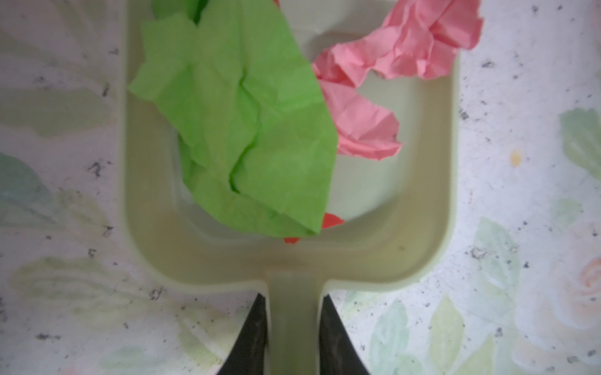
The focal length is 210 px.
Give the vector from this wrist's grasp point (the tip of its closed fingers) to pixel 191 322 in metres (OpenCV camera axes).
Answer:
(-0.048, 0.013, 0.008)

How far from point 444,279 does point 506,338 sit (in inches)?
2.29

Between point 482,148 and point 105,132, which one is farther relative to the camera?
point 482,148

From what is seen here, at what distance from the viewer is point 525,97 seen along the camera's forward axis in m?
0.11

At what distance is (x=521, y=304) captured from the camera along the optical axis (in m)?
0.12

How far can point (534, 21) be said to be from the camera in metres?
0.11

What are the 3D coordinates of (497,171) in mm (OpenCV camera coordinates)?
(109, -5, 112)

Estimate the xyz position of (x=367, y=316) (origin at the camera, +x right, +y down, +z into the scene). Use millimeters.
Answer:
(40, 68, 113)

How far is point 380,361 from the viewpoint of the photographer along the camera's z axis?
117mm

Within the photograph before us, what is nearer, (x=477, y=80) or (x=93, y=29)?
(x=93, y=29)

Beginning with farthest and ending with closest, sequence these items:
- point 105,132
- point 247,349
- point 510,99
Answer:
point 510,99 > point 105,132 > point 247,349

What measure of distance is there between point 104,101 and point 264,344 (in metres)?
0.11

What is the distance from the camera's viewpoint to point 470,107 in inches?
4.19

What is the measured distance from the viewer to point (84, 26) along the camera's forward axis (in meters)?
0.08

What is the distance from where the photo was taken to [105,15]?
3.32 inches

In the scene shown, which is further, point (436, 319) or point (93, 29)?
point (436, 319)

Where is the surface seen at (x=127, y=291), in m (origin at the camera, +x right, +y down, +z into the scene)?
(-0.076, 0.047, 0.097)

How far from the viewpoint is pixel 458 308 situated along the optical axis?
0.391ft

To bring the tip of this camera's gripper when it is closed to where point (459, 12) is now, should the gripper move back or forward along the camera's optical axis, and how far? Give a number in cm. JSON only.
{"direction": "back", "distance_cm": 2.3}

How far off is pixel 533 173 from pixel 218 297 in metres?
0.18

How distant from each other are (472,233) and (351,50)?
4.40 inches

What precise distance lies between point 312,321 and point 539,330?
0.513ft

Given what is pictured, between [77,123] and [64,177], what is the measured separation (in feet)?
0.07

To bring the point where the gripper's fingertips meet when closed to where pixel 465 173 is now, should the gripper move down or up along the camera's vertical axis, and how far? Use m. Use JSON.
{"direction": "up", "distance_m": 0.055}

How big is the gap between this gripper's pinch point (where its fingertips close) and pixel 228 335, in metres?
0.04

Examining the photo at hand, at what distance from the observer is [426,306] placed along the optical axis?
0.12 meters

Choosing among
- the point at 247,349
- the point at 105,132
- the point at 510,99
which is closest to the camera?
the point at 247,349
